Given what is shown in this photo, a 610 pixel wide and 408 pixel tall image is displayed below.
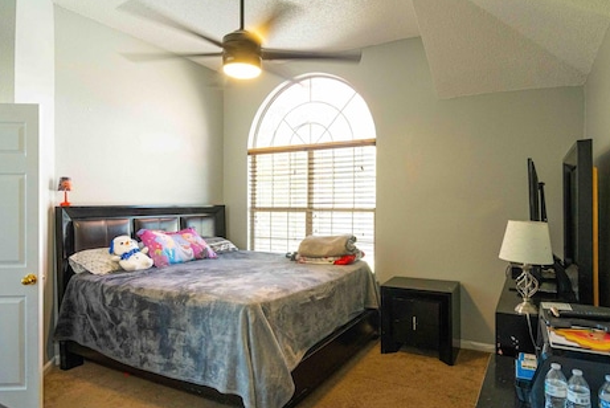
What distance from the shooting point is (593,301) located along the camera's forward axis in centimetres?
167

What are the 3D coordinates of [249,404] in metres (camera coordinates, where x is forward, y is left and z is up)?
(2.06, 0.31, -1.14)

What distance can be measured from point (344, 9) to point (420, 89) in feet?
3.61

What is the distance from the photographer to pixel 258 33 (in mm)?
2755

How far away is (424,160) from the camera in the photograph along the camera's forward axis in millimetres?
3591

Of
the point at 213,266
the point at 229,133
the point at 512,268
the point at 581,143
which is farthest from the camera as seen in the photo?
the point at 229,133

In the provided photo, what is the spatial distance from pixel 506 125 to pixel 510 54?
2.25ft

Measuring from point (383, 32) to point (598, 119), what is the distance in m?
2.15

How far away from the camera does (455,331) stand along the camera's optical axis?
324cm

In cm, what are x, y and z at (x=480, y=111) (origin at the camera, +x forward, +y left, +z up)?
(330, -172, 89)

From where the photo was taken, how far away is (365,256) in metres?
3.99

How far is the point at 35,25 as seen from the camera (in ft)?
9.96

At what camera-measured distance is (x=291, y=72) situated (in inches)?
173

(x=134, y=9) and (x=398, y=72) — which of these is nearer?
(x=134, y=9)

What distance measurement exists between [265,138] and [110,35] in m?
1.98

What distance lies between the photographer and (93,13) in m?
3.51

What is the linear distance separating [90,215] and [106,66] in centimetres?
150

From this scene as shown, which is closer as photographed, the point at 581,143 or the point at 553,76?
the point at 581,143

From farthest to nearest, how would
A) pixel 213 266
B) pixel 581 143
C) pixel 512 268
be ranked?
pixel 213 266, pixel 512 268, pixel 581 143

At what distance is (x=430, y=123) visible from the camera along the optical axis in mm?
3564

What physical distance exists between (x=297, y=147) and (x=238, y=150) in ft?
3.12

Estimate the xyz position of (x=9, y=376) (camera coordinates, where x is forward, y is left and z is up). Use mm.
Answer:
(2457, 1886, -1114)

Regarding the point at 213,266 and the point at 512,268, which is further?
the point at 213,266
